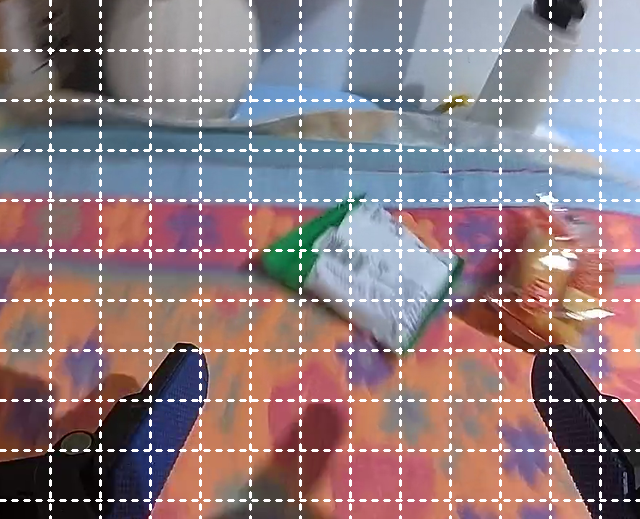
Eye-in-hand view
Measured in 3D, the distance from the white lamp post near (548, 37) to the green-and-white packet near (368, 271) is 190 mm.
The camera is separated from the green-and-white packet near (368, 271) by 199 mm.
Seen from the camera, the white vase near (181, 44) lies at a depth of 202 mm.
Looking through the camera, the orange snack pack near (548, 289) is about 193 mm away.
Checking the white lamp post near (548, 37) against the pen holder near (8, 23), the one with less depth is the pen holder.
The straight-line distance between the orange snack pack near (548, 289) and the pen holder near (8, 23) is 325 mm.
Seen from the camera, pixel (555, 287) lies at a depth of 194 mm.
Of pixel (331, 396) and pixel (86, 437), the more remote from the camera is pixel (331, 396).
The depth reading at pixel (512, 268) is 208 mm.
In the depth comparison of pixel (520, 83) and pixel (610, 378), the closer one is pixel (610, 378).
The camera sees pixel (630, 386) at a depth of 198 mm.
